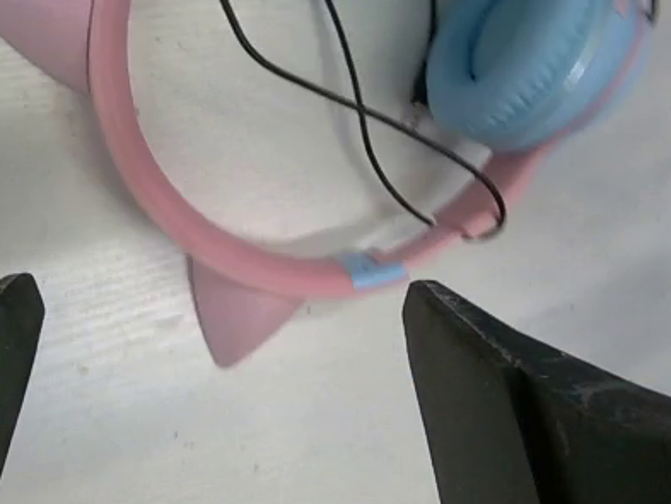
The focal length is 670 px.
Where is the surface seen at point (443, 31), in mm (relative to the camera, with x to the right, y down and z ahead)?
(44, -91, 279)

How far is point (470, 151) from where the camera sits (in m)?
0.314

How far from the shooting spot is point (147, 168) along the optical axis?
22.3 centimetres

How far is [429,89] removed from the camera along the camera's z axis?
0.278 meters

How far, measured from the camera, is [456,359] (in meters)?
0.119

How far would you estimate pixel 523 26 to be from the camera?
0.809ft

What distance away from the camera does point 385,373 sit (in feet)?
1.027

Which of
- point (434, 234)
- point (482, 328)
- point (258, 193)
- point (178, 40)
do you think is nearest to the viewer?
point (482, 328)

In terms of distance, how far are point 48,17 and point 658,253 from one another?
1.079 feet

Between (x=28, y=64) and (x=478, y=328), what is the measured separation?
0.594ft

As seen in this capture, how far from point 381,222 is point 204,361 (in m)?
0.097

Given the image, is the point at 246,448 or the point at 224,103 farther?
the point at 246,448

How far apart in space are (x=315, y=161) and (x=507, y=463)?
0.193 m

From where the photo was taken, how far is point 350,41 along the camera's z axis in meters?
0.275

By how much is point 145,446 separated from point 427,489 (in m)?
0.145

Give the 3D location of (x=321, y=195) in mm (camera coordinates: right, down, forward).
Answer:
(-6, -24, 281)

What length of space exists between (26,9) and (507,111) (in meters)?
0.172

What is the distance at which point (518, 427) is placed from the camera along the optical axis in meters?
0.095

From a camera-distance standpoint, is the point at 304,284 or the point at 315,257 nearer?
the point at 304,284

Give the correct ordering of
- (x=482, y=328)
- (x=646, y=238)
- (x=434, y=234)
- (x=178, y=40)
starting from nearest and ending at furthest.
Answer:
(x=482, y=328) < (x=178, y=40) < (x=434, y=234) < (x=646, y=238)

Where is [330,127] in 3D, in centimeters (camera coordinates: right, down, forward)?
(-0.2, -5.2, 27.8)

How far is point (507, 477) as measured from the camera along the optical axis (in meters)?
0.099
